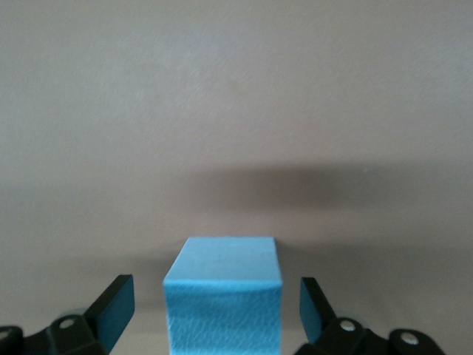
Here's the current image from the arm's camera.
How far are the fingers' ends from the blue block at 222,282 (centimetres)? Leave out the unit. 2.8
